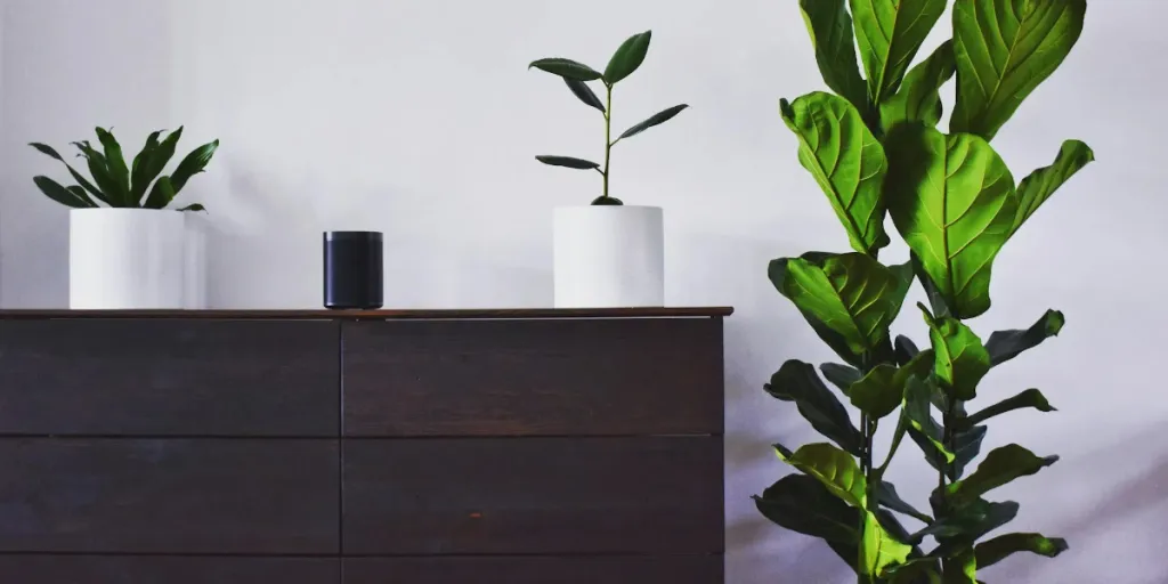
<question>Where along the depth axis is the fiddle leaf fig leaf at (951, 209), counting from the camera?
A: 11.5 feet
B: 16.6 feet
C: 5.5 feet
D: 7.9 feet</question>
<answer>D</answer>
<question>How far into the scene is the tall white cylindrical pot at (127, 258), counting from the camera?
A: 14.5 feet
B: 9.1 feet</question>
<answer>B</answer>
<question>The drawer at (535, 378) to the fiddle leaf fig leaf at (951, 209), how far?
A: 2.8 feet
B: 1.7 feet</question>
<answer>A</answer>
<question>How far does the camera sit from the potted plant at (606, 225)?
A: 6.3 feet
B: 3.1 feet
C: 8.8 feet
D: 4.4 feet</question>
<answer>C</answer>
